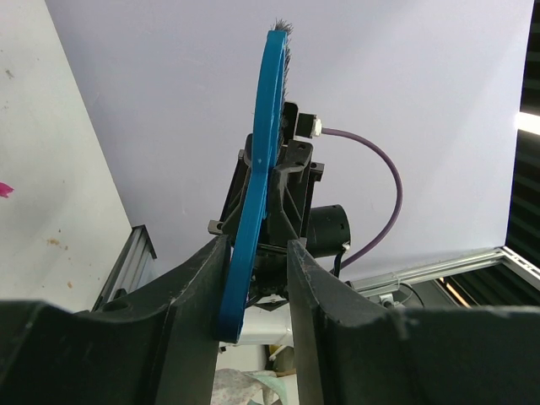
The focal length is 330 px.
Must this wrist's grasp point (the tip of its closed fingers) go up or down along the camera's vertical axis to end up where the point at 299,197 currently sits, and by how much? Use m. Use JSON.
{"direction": "up", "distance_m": 0.024}

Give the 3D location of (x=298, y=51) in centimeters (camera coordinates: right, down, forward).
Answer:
(5.7, -29.6, 62.9)

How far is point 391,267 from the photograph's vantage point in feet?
2.991

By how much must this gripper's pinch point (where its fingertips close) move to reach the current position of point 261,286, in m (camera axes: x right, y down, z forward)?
(-0.003, 0.073, 0.224)

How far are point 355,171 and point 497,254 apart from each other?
52.1 centimetres

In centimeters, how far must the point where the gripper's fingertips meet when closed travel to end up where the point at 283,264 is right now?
23.0

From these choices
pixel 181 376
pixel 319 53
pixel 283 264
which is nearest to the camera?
pixel 181 376

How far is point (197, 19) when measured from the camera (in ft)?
1.921

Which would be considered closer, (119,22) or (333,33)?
(119,22)

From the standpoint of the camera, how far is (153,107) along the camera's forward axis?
2.098ft

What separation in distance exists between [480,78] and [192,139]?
62.6cm

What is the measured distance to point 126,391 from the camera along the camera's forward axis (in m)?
0.053

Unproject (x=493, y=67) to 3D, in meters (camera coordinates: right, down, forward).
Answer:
(0.480, -0.295, 0.699)

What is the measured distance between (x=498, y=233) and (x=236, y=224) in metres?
0.950

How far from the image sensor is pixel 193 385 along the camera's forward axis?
87 mm

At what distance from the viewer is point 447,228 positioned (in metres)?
0.878

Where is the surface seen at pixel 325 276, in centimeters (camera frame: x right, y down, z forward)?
(1.7, 2.1, 10.0)

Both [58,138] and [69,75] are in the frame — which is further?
[69,75]

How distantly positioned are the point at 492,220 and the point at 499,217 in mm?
20

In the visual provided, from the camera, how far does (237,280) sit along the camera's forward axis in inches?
4.76

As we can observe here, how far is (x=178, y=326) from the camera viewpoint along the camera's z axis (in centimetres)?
7.0

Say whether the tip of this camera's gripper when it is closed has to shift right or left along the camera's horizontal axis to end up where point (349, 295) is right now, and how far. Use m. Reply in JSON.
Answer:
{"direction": "right", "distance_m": 0.026}

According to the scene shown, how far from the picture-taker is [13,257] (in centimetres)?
34.0

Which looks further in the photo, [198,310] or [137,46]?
[137,46]

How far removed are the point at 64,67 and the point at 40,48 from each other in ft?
0.203

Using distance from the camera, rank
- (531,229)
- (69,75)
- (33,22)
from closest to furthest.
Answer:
1. (33,22)
2. (69,75)
3. (531,229)

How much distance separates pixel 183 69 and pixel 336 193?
427 mm
